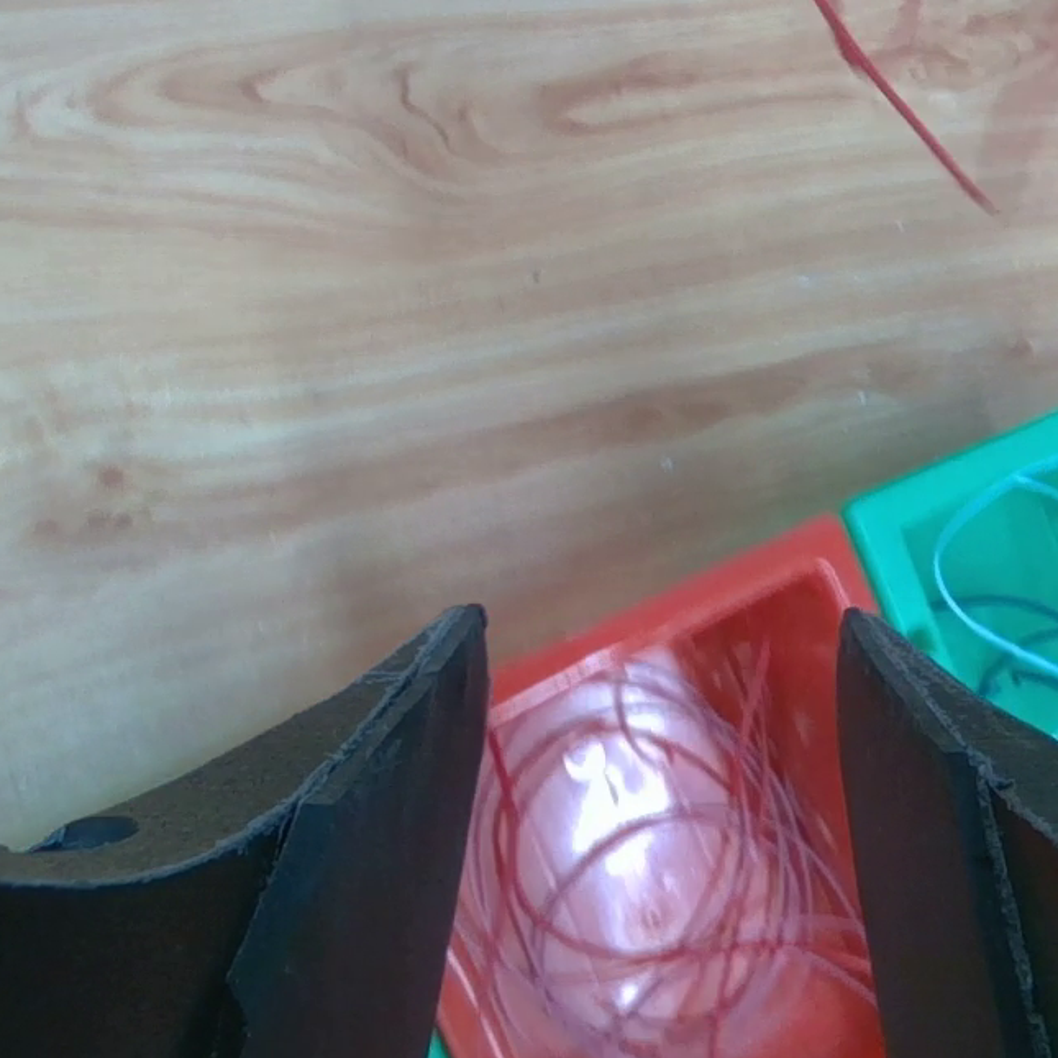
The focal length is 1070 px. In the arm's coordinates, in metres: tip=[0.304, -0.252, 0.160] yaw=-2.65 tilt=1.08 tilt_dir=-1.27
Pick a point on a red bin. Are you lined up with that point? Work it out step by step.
Red bin: at (686, 868)
Going straight down, the gripper lands at: (549, 659)
Error right in the picture ≈ 0.058 m
Error up in the picture ≈ -0.055 m
Picture right, in the arm's axes = (cos(yaw), sin(yaw)) = (cos(-2.65), sin(-2.65)) = (-0.882, -0.472)
Picture up, in the arm's axes = (-sin(yaw), cos(yaw)) = (0.472, -0.882)
Move = error right × picture right + error up × picture up = 0.058 × (-0.882, -0.472) + (-0.055) × (0.472, -0.882) = (-0.077, 0.021) m
New position = tip + move = (0.304, -0.252) + (-0.077, 0.021) = (0.227, -0.231) m
Length of the move = √((-0.077)² + 0.021²) = 0.080 m
Lined up (within 0.02 m)? 0.080 ≥ 0.02, so no
